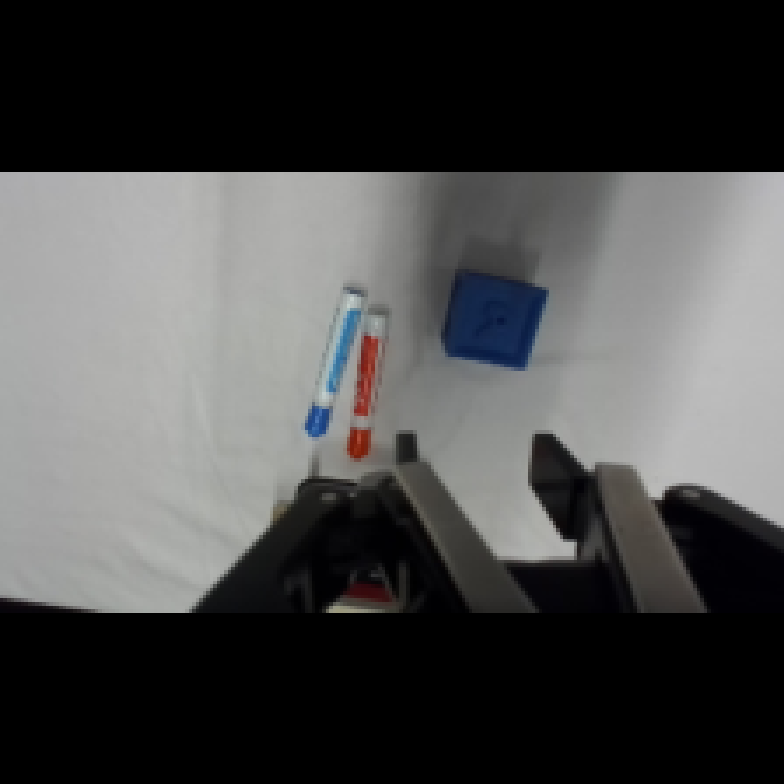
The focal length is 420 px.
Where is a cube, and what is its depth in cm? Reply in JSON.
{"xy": [495, 316], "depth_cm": 26.8}
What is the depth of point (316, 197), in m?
0.301
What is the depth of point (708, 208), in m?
0.291
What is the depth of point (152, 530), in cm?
39.6
